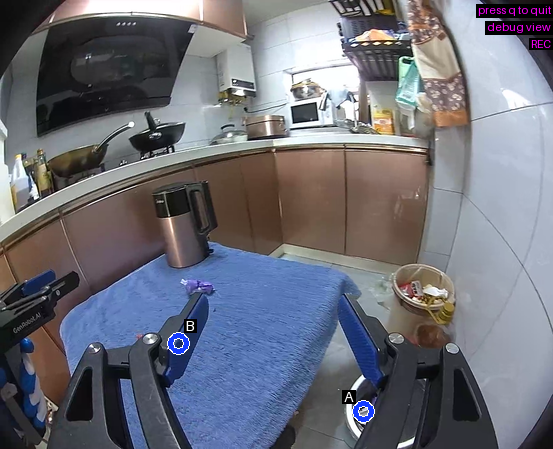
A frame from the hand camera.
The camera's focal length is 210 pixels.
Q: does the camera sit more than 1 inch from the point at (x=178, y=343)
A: Yes.
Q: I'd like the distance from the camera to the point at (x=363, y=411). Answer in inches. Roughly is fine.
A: 16 inches.
